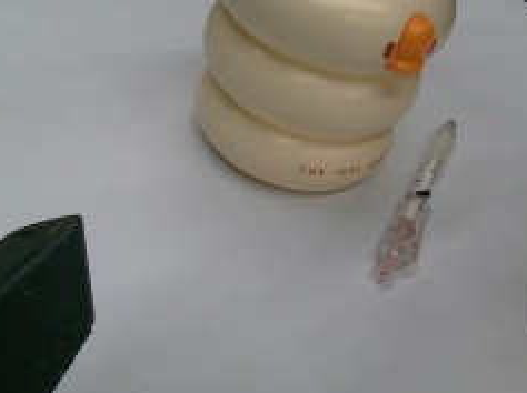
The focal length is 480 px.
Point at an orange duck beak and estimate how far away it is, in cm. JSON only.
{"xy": [412, 43], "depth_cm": 17.3}
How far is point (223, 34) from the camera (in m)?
0.199
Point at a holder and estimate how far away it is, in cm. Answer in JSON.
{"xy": [323, 74], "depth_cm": 18.7}
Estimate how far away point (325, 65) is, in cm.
18.1
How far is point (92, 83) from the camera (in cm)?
25.1
